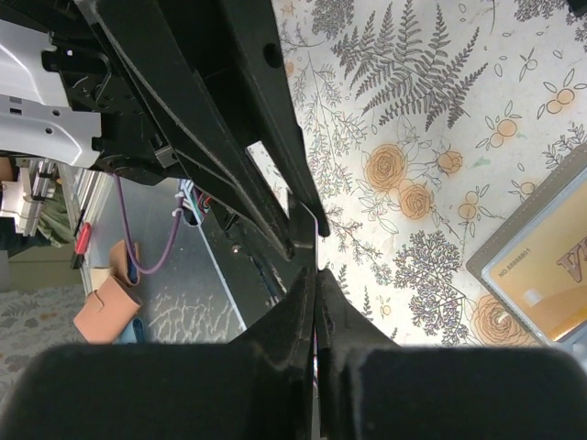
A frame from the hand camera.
Q1. What is the depth separation between the spot at pixel (x=510, y=34) and the spot at pixel (x=222, y=214), the farther of the two? Tell me briefly.
A1. 23.2 cm more distance.

Q2. Of the spot at pixel (x=16, y=77) and the spot at pixel (x=282, y=84), which is a longer way from the camera? Tell me briefly.
A2. The spot at pixel (x=16, y=77), by depth.

Q3. How much more distant from the viewpoint is the spot at pixel (x=352, y=114) than the spot at pixel (x=278, y=217)? Tell me briefly.
A3. By about 18.1 cm.

